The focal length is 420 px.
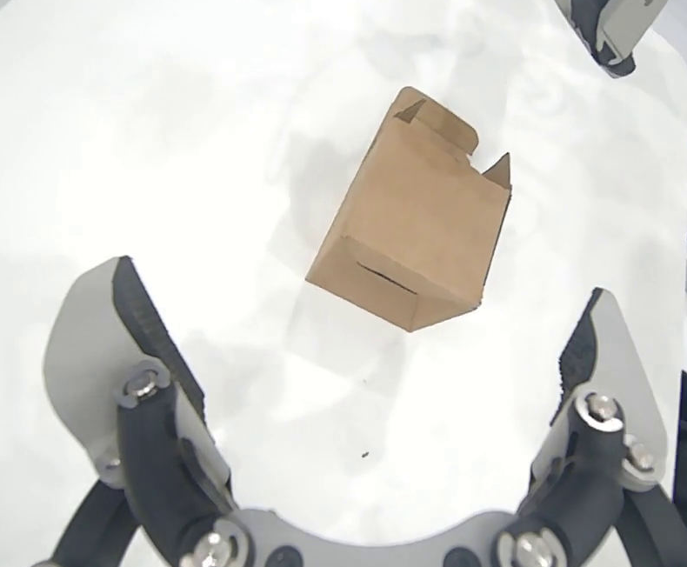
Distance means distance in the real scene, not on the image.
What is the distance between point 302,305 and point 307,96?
0.156 metres

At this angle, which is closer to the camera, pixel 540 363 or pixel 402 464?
pixel 402 464

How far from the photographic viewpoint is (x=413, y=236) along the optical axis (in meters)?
0.208

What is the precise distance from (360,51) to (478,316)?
0.758 ft

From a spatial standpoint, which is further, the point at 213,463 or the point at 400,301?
the point at 400,301

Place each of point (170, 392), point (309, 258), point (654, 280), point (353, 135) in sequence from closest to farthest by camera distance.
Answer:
1. point (170, 392)
2. point (309, 258)
3. point (353, 135)
4. point (654, 280)

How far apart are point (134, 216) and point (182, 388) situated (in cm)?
18.1

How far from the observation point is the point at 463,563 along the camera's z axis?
0.187 feet

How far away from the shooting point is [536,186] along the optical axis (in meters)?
0.358

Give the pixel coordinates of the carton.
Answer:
(409, 218)

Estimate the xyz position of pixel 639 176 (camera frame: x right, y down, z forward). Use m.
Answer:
(0.320, -0.116, 0.416)

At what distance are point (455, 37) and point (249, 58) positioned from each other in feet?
0.649

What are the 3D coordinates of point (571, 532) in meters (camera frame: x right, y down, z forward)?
(0.035, 0.039, 0.061)

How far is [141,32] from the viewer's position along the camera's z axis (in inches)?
10.88

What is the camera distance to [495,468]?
27.5cm

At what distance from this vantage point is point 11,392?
20.7 centimetres

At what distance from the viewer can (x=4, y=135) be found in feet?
0.772

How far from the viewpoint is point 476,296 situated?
21.0 centimetres
